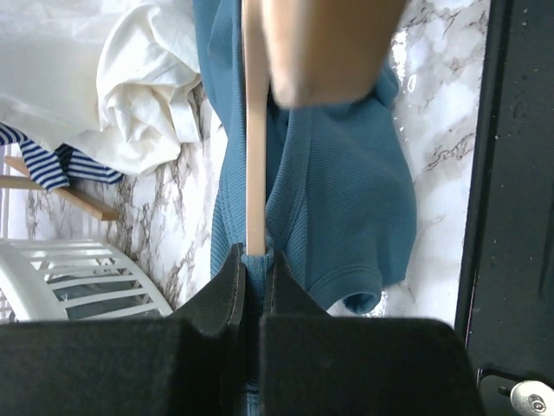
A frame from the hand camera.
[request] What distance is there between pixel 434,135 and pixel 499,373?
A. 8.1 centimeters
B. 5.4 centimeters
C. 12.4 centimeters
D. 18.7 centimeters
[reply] D
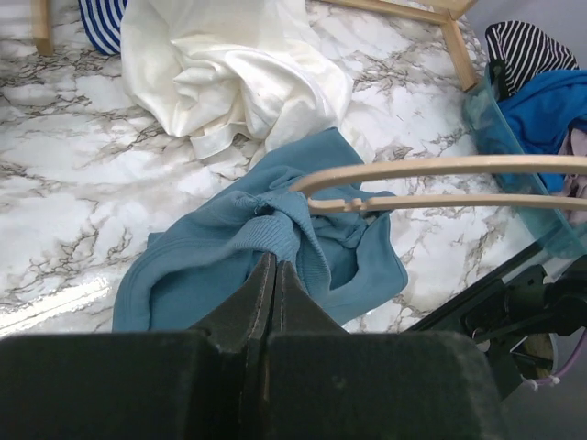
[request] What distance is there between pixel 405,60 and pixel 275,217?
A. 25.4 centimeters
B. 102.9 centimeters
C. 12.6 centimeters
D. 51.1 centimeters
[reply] D
